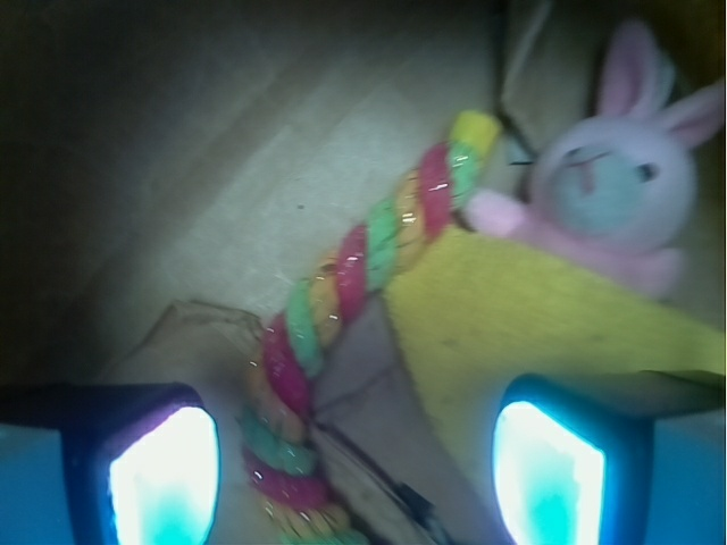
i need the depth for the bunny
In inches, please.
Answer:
around 2.9 in
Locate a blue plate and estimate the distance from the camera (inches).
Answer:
I'd need a view that shows the blue plate, and this one doesn't.
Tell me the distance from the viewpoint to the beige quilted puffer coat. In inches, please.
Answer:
No beige quilted puffer coat in view, so I can't say.
